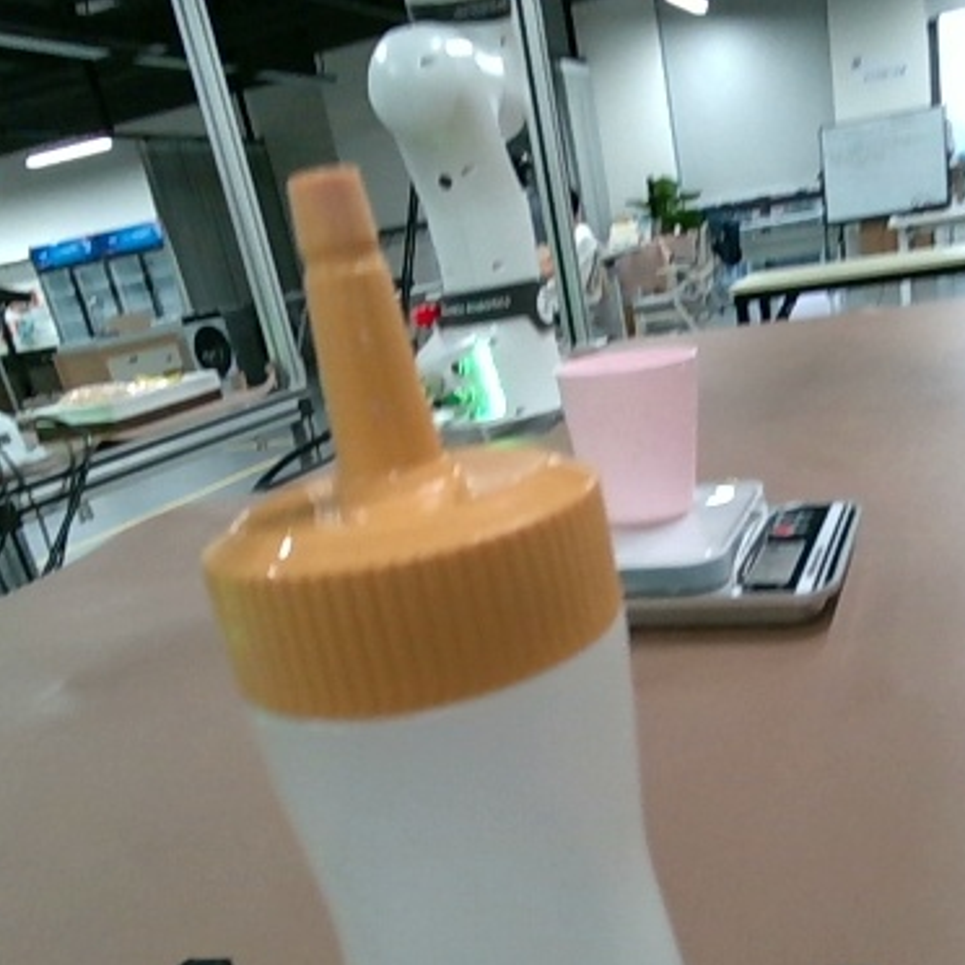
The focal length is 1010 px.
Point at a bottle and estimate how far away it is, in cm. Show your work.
Location: (509, 904)
Edges: (269, 768), (630, 683)
Size in the image = sqrt((630 - 269)^2 + (768 - 683)^2) = 371 px
Real size: about 4.7 cm
Depth = focal length * real size / size in the image = 1010 * 4.7 / 371 = 12.8 cm
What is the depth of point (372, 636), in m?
0.11
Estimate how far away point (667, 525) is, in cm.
52.8
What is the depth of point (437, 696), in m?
0.11
